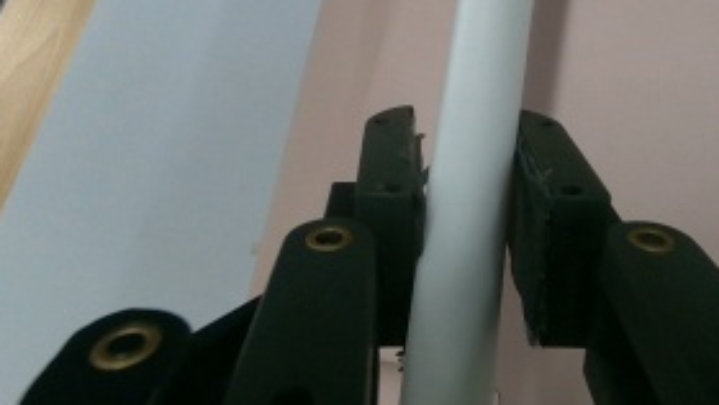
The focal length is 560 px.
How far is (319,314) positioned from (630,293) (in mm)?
36

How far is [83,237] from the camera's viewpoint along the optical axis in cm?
35.1

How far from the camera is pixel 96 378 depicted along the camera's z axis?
0.06 meters

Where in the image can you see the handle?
[471,137]

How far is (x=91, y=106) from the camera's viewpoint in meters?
0.37

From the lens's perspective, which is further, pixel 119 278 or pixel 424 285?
pixel 119 278

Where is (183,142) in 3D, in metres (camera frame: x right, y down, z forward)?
(-0.105, -0.037, 0.351)

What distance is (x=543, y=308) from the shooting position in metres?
0.08

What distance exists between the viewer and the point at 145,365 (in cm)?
6.0

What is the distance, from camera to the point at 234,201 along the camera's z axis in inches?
13.36

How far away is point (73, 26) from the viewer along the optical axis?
0.40m

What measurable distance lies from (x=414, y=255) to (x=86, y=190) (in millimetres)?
321

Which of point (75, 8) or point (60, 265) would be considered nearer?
point (60, 265)

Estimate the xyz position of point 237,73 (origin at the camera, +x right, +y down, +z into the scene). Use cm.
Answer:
(-7.5, -8.1, 35.3)

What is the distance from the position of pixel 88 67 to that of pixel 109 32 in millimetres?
27

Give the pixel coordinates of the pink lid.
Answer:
(702, 49)

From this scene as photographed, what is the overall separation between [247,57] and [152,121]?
0.230 feet

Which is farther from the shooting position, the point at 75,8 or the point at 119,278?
the point at 75,8

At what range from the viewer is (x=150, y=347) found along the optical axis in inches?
2.44
